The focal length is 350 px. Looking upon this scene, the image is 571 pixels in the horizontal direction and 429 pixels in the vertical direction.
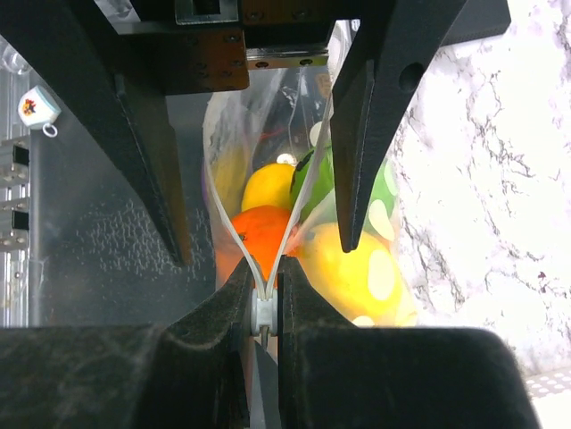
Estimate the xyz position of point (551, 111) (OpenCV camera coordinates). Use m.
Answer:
(0.332, -0.133, 0.435)

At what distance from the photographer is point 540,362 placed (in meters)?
0.40

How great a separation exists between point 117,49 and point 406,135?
43.2 centimetres

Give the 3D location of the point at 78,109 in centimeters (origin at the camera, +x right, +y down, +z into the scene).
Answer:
(-6.1, -3.1, 10.0)

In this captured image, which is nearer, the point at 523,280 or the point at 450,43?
the point at 523,280

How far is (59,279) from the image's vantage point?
567 mm

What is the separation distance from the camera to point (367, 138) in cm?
11.9

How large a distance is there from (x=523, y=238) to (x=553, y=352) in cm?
13.3

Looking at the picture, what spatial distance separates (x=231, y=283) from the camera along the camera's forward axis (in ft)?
0.35

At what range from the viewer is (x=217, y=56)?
0.13m

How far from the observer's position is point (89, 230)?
0.57 metres

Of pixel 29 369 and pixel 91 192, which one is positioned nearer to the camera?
pixel 29 369

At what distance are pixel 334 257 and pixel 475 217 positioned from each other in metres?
0.32

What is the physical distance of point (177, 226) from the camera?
0.468 feet

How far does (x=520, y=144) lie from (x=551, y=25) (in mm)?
165

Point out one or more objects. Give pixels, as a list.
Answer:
- bag [223, 133]

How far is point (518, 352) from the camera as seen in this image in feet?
1.33

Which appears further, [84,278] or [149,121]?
[84,278]
